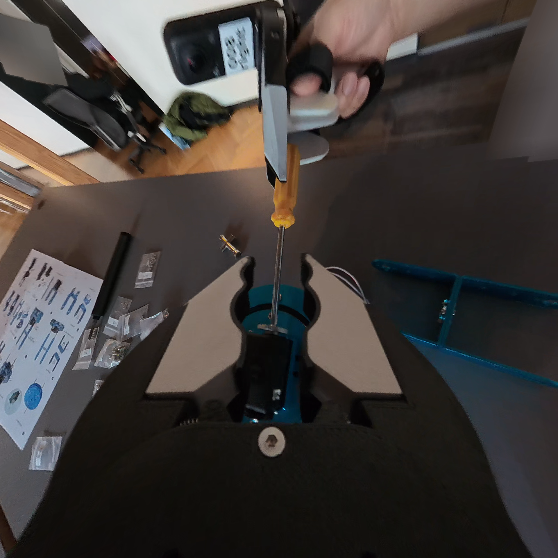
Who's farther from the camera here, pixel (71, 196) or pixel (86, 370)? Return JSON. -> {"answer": "pixel (71, 196)"}
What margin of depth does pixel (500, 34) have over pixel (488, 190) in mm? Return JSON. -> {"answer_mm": 1296}
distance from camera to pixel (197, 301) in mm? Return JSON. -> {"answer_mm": 97}
